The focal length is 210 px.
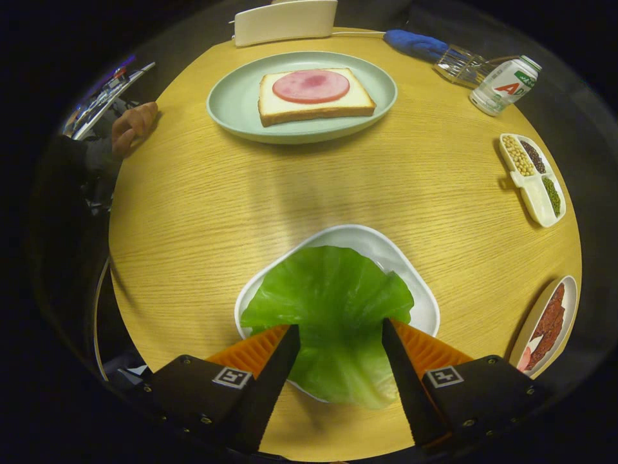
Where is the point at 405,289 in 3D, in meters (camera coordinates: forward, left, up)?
(0.128, -0.065, -0.045)

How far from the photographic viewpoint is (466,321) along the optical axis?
13.0cm

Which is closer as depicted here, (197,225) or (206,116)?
(197,225)

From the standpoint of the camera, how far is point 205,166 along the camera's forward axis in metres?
0.169

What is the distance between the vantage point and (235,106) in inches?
7.20

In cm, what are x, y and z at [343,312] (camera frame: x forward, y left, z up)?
(12.5, -2.1, -5.9)

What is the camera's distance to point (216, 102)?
175 millimetres

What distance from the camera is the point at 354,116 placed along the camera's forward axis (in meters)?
0.170

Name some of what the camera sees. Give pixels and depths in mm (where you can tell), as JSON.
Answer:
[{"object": "pale-green plate", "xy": [235, 106], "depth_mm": 183}, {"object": "white toaster-like block", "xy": [284, 20]}, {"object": "small white bottle", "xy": [504, 85]}, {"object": "ruffled bright-green leafy greens", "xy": [333, 309], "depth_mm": 126}, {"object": "white rounded-square tray", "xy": [406, 274], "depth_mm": 139}, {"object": "round wooden table", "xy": [197, 212], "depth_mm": 159}]

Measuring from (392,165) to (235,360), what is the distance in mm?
195

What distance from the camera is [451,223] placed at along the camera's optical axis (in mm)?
150

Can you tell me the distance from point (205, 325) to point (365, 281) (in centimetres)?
13.1

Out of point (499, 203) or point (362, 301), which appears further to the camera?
point (499, 203)

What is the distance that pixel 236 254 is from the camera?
0.492 feet

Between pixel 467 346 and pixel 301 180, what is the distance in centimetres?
22.5

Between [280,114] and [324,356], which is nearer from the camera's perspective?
[324,356]

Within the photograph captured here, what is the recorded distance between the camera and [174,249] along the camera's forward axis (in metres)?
0.153

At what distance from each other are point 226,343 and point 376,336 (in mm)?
114
